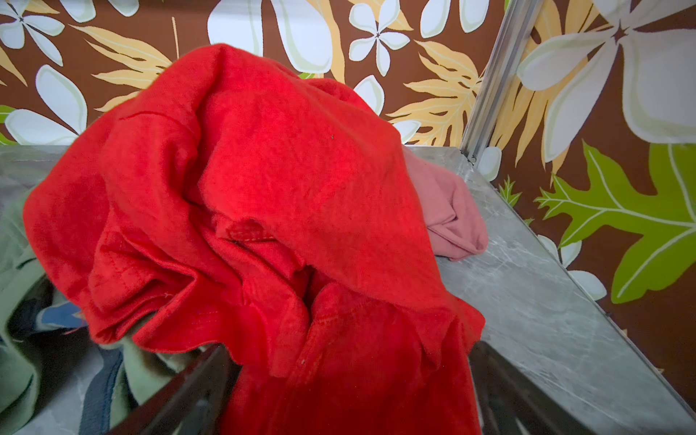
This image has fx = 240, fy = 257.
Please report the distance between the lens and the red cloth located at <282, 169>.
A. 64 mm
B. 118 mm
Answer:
B. 118 mm
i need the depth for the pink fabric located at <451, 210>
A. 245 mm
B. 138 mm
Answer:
A. 245 mm
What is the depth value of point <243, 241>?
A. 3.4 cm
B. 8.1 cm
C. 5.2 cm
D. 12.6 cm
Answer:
D. 12.6 cm
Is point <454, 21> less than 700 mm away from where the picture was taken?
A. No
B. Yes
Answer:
B. Yes
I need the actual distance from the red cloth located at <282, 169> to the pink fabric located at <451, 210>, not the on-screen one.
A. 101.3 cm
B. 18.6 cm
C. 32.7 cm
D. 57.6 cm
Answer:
B. 18.6 cm
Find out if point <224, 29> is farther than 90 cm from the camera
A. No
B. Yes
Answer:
A. No
